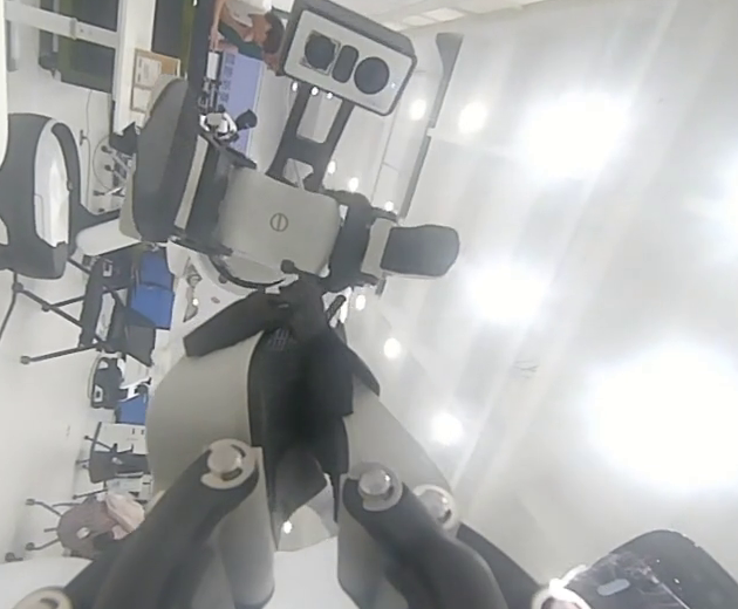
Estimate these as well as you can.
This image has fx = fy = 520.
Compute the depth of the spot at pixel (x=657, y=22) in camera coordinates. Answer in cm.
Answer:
That's 368.0 centimetres.
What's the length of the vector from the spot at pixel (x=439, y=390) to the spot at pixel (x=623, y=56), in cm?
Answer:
It comes to 318.9 centimetres.
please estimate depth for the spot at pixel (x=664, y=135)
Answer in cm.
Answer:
That's 348.5 centimetres.
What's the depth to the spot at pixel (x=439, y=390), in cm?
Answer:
Looks like 553.1 centimetres.
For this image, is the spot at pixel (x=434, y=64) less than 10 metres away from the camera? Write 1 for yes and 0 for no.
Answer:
1
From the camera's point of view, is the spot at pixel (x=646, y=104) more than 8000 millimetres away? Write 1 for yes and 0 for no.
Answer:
0
